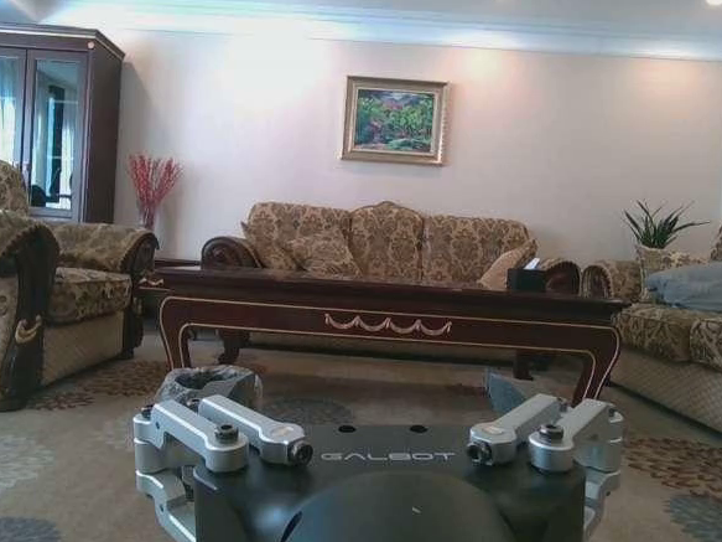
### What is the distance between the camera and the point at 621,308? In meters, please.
Approx. 1.71 m.

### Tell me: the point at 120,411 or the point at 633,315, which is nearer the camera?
The point at 120,411.

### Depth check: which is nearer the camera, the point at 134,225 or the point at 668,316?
The point at 668,316.

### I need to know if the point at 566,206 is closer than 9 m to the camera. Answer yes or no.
Yes.

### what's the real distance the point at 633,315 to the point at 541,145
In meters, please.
Approx. 1.94 m.

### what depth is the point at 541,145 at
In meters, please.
Approx. 3.79 m.

